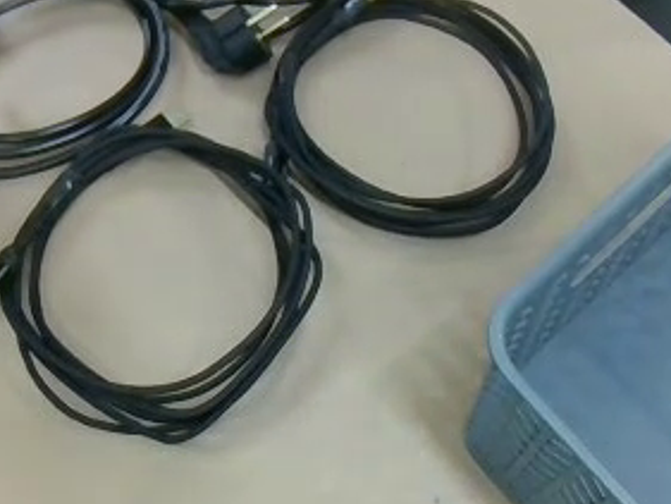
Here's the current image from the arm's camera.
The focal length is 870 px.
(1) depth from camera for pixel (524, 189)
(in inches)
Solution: 18.2 inches.
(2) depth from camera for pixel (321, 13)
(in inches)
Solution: 20.0 inches.
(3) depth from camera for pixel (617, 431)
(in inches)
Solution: 16.4 inches.
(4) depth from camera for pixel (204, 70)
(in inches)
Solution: 20.1 inches.
